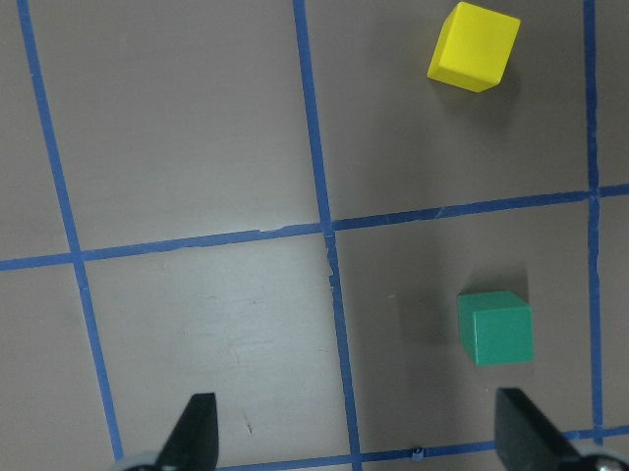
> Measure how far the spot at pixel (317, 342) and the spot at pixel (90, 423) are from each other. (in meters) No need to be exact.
about 0.25 m
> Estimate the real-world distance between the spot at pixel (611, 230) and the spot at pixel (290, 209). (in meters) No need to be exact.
about 0.29 m
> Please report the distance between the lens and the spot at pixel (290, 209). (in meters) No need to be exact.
about 0.42 m
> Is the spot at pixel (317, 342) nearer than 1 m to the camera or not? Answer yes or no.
yes
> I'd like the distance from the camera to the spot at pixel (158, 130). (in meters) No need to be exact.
about 0.41 m
